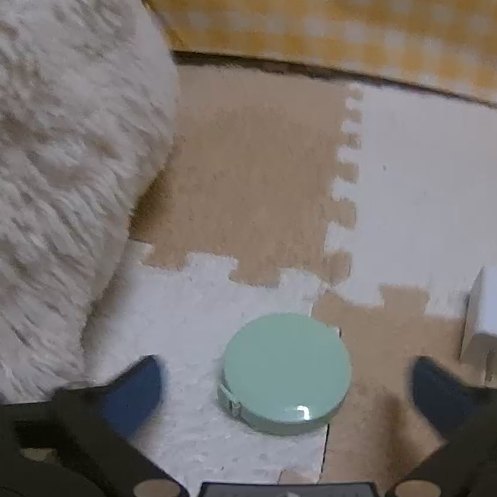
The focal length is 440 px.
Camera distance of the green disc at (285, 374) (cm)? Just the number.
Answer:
16.3
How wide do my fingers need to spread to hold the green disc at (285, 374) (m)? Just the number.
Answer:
0.049
